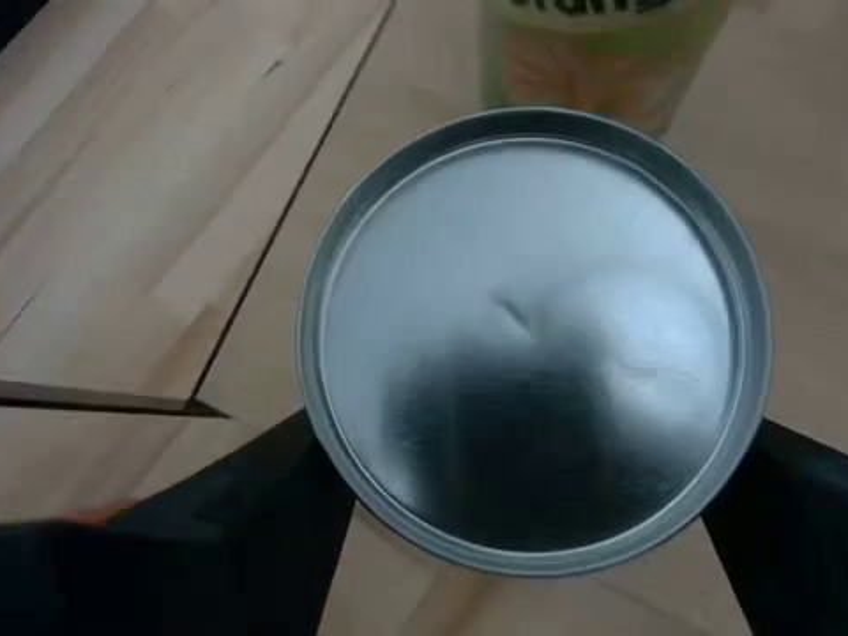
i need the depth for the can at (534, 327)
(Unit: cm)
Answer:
~8.5 cm.
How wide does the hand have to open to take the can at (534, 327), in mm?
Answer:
~69 mm.
